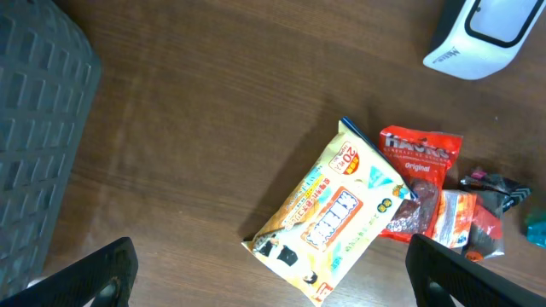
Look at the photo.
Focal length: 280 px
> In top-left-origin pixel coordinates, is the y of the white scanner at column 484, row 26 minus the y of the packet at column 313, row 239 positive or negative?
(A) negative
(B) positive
(A) negative
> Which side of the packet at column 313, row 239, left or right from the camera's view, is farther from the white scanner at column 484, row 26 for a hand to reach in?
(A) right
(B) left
(B) left
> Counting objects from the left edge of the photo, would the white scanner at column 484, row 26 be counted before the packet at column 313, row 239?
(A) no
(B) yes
(A) no
